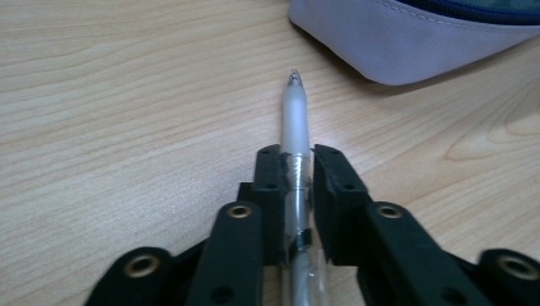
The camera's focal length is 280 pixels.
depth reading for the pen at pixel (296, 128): 0.11 meters.
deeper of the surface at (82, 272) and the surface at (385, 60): The surface at (385, 60).
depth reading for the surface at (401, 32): 0.12 meters.
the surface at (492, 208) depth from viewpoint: 0.12 meters.
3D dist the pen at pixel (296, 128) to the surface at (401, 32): 0.07 meters.
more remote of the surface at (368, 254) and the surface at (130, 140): The surface at (130, 140).
